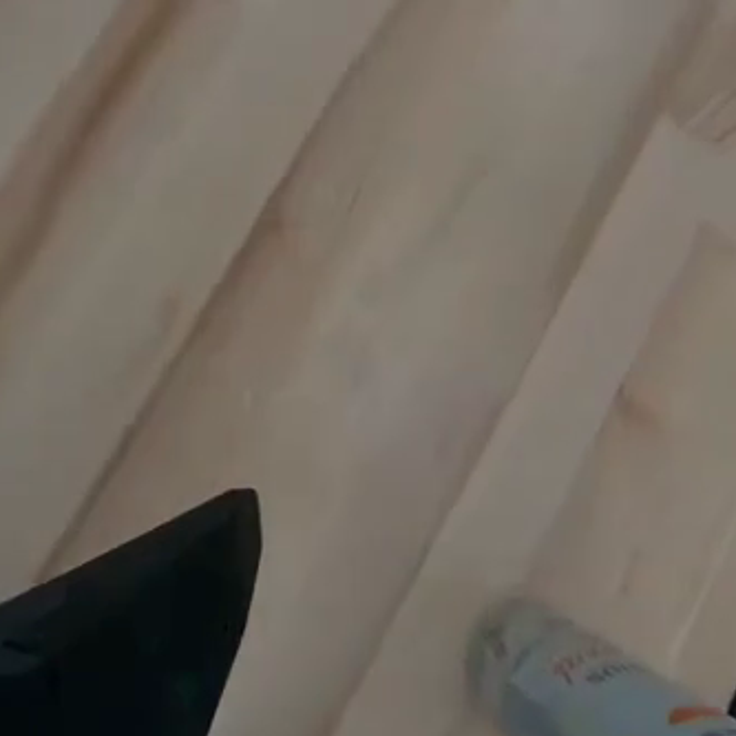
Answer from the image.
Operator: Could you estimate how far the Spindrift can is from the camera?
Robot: ~20.9cm
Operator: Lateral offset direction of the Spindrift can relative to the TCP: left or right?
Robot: right
